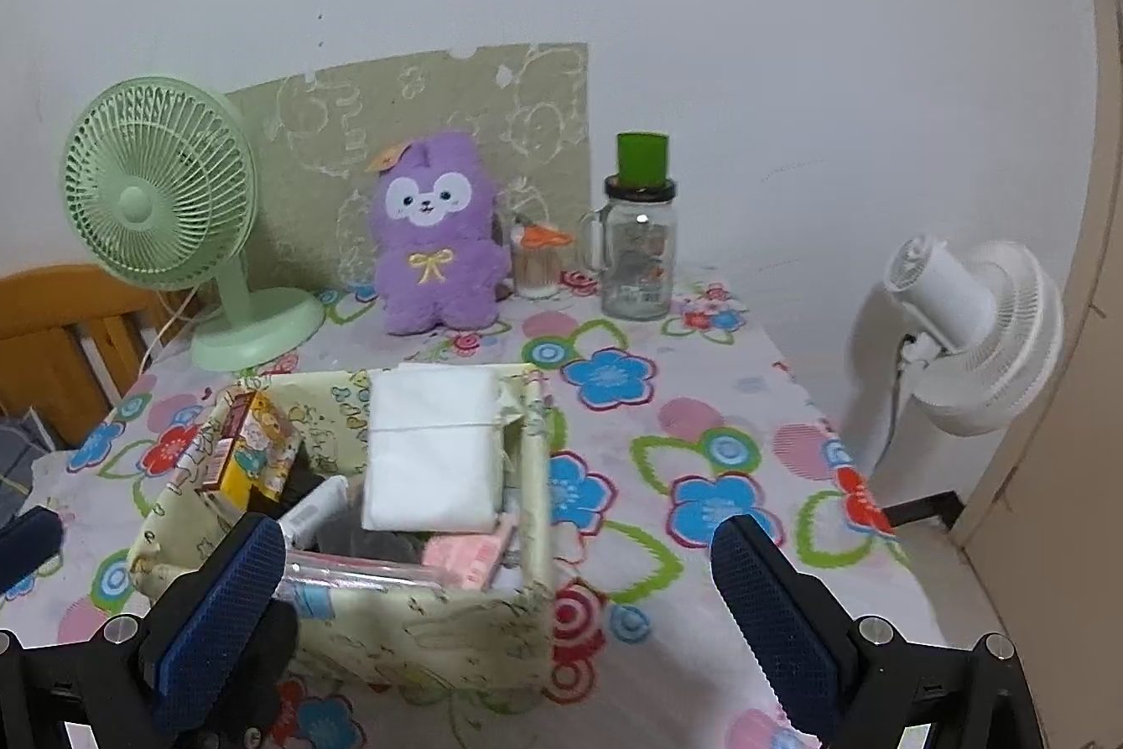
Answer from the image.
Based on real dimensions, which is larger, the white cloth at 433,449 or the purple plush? purple plush
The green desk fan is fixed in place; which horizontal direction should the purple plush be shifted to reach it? left
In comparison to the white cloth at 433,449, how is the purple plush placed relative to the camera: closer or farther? farther
